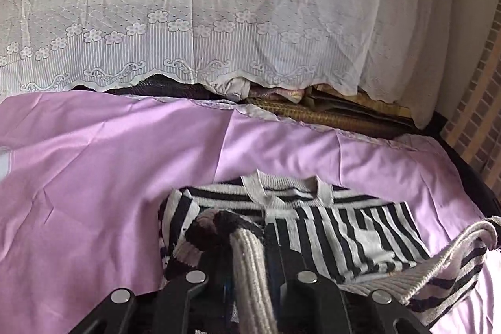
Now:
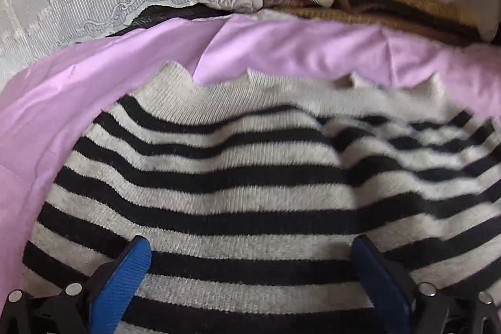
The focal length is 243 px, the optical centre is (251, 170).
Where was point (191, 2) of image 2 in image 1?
[192, 81]
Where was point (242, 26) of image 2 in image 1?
[242, 123]
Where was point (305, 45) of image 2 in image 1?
[287, 150]
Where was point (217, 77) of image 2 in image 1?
[231, 168]
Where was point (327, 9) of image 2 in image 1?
[296, 106]
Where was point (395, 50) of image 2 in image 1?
[344, 154]
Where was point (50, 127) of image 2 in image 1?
[97, 181]
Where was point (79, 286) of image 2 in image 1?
on the gripper
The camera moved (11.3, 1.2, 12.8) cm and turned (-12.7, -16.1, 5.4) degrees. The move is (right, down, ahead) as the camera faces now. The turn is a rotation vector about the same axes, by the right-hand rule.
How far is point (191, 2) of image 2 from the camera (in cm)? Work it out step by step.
Match in image 1: (192, 81)
Lens distortion: too large to triangulate
Depth by eye: about 42.9 cm
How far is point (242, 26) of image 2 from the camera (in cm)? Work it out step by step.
Match in image 1: (242, 123)
Lens distortion: too large to triangulate
Depth by eye: about 31.2 cm
